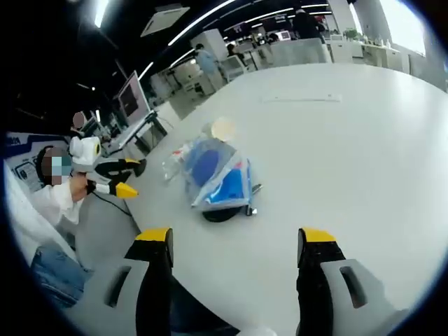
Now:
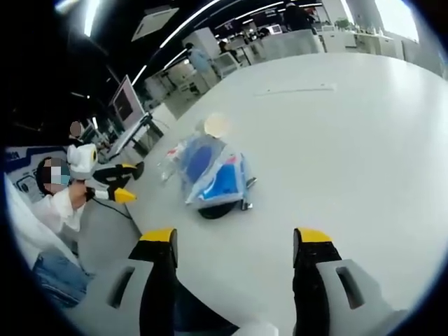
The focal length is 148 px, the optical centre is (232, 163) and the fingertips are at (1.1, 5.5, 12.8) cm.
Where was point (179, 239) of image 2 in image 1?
[174, 238]
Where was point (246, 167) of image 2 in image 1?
[252, 173]
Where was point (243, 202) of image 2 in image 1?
[248, 208]
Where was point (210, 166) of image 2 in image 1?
[218, 170]
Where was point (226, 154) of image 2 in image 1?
[235, 160]
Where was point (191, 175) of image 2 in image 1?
[196, 177]
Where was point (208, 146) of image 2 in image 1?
[215, 150]
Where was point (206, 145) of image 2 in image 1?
[213, 148]
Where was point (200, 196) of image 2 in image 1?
[207, 199]
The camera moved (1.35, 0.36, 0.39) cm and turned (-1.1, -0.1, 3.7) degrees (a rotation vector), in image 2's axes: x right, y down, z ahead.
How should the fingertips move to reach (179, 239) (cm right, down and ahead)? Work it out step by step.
Same point in image 1: (174, 238)
Lens distortion: too large to triangulate
Depth ≈ 24.4 cm
Right of the camera ≈ -10.2 cm
Down from the camera ≈ 14.5 cm
Offset = (right, down, depth) − fingertips = (-10.2, 14.5, 24.4) − (1.1, 5.5, 12.8) = (-11.3, 9.0, 11.6) cm
Between the fingers? no
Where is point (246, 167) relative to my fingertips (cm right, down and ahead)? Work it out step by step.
Same point in image 1: (252, 173)
Lens distortion: small
With the camera's turn undone = (252, 173) rotated by (1.1, 0.1, -3.7) degrees = (253, 169)
Shift in x = 253 − 246 = 7 px, too small to triangulate
Depth ≈ 29.0 cm
Right of the camera = (x − centre x) × depth / focal length = (246 − 232) × 29.0 / 148 = 2.7 cm
Down from the camera = (y − centre y) × depth / focal length = (167 − 163) × 29.0 / 148 = 0.8 cm
Offset = (right, down, depth) − fingertips = (2.7, 0.8, 29.0) − (1.1, 5.5, 12.8) = (1.6, -4.7, 16.2) cm
Between the fingers? no
